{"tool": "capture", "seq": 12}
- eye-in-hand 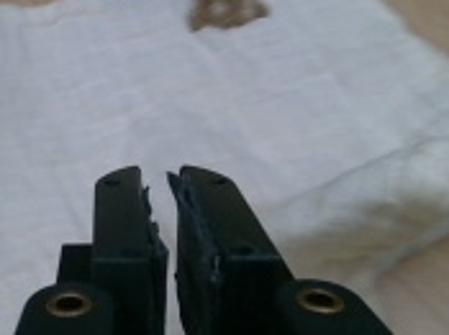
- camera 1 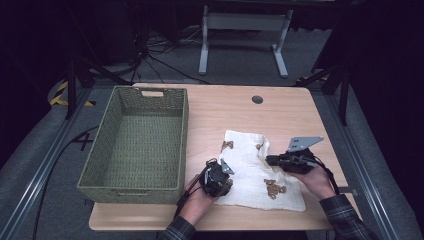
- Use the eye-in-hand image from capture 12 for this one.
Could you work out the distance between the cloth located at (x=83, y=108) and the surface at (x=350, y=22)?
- 0.118 meters.
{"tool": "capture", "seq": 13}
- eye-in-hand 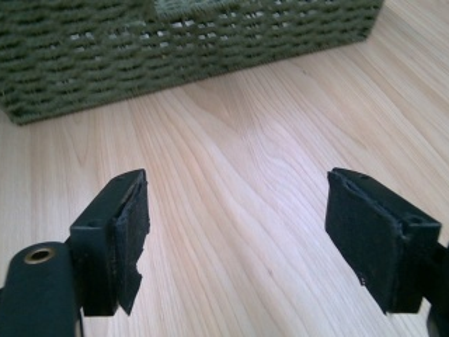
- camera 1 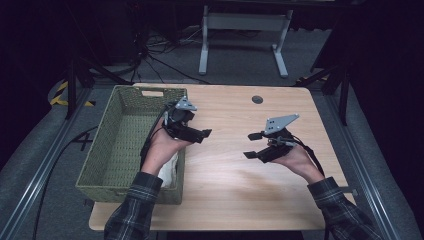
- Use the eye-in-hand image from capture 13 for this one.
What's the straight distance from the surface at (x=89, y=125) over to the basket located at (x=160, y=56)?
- 0.091 meters.
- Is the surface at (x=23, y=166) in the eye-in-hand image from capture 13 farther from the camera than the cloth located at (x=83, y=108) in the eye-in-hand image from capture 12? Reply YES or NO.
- YES.
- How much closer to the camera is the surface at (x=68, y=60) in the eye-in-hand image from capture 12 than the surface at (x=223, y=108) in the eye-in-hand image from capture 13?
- 0.068 meters.
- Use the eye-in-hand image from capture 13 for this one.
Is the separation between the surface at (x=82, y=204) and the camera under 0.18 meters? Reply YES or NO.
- NO.
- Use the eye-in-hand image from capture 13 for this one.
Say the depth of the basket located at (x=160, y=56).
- 0.275 meters.
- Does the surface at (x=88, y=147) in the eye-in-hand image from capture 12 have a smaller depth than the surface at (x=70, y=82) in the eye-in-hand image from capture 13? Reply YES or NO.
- YES.
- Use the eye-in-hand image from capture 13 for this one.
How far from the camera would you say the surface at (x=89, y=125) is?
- 0.274 meters.
